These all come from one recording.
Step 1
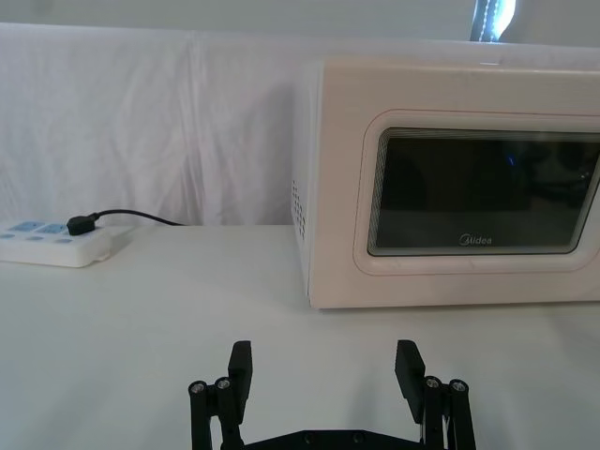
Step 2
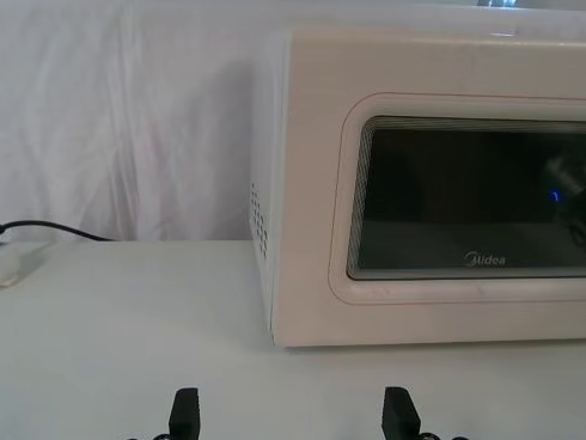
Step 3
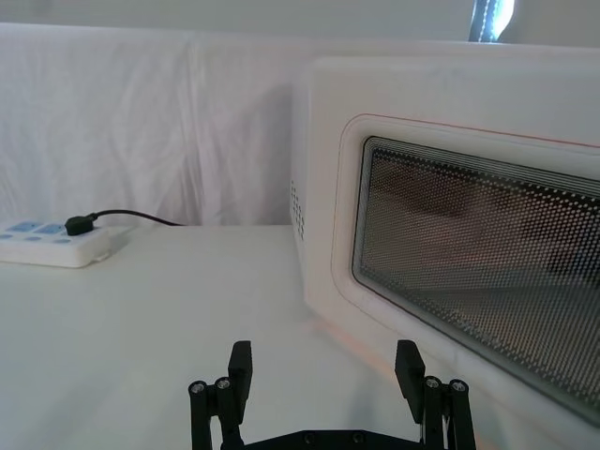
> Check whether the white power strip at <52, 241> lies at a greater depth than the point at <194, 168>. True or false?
false
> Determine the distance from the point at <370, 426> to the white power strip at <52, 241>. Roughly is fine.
It's about 45 centimetres.
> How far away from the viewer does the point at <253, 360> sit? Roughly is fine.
The point at <253, 360> sits about 33 centimetres away.
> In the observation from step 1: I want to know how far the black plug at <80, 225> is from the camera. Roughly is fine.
Maybe 51 centimetres.
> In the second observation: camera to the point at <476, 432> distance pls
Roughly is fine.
It's roughly 32 centimetres from the lens.
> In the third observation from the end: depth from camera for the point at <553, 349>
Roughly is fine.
That's 35 centimetres.
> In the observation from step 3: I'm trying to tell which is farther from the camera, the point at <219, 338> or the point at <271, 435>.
The more distant is the point at <219, 338>.
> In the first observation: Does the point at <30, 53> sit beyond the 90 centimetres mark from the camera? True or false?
false
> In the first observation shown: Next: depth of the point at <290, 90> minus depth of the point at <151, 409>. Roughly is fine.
by 35 centimetres
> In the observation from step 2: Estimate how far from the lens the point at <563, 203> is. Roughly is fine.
Somewhere near 38 centimetres.
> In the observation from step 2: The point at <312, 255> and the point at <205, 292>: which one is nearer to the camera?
The point at <312, 255> sits closer.
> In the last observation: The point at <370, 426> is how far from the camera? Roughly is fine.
27 centimetres.
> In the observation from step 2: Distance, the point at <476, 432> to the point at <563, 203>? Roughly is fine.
About 19 centimetres apart.
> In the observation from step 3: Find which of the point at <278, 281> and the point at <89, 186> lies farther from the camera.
The point at <89, 186> is further away.
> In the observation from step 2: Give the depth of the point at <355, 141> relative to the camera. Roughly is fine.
Approximately 33 centimetres.
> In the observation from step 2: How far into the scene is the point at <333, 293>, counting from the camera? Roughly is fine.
Roughly 37 centimetres.
